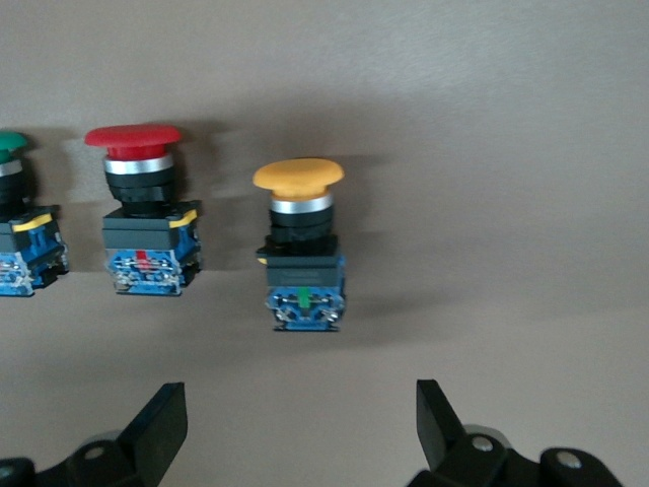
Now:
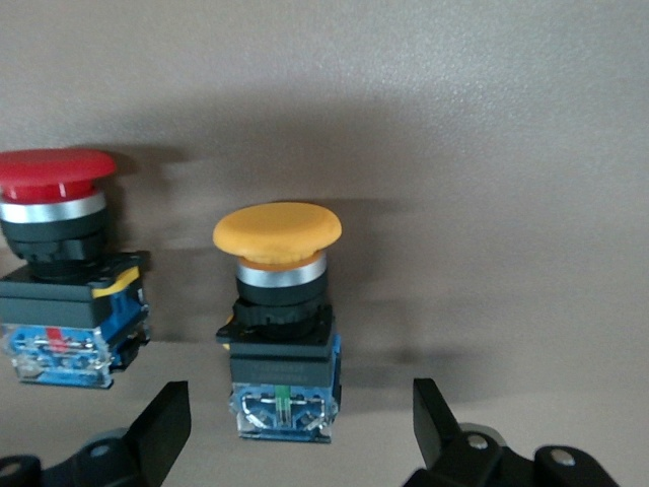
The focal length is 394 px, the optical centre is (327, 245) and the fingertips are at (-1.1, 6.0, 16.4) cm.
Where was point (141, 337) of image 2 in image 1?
[196, 266]
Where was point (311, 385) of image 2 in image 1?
[324, 286]
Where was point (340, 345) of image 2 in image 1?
[344, 262]
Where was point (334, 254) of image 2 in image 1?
[339, 195]
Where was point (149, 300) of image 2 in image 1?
[201, 238]
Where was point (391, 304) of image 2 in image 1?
[381, 235]
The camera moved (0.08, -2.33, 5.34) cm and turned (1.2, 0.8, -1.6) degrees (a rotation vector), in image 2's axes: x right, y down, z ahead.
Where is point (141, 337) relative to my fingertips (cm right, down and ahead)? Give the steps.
Match in image 1: (196, 266)
Lens distortion: small
Without the rotation = (196, 266) rotated by (-1.2, -0.8, 1.6) degrees = (189, 271)
Parallax in y = 271 - 337 = -66 px
Pixels from centre = 271 - 245 = 26 px
Depth = (focal length * move down - pixels from centre * move ahead) / parallax = (394 * (-2.33) - 26 * 5.34) / (-66) = (-918.02 - 138.84) / (-66) = -1056.86 / (-66) = 16.0 cm
Right of the camera = (x - centre x) * depth / focal length = (141 - 327) * 16.0 / 394 = -7.6 cm
Down from the camera = (y - centre y) * depth / focal length = (337 - 245) * 16.0 / 394 = 3.7 cm
Offset = (right, down, depth) - fingertips = (-7.6, 3.7, 16.0) - (-1.1, 6.0, 16.4) = (-6.5, -2.3, -0.4) cm
Between the fingers? no
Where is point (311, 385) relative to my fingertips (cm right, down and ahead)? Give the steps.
Match in image 1: (324, 286)
Lens distortion: small
Without the rotation = (324, 286) rotated by (-1.2, -0.8, 1.6) degrees = (317, 294)
Parallax in y = 294 - 385 = -91 px
Pixels from centre = 294 - 245 = 49 px
Depth = (focal length * move down - pixels from centre * move ahead) / parallax = (394 * (-2.33) - 49 * 5.34) / (-91) = (-918.02 - 261.66) / (-91) = -1179.68 / (-91) = 13.0 cm
Right of the camera = (x - centre x) * depth / focal length = (311 - 327) * 13.0 / 394 = -0.5 cm
Down from the camera = (y - centre y) * depth / focal length = (385 - 245) * 13.0 / 394 = 4.6 cm
Offset = (right, down, depth) - fingertips = (-0.5, 4.6, 13.0) - (-1.1, 6.0, 16.4) = (0.6, -1.4, -3.4) cm
Between the fingers? maybe
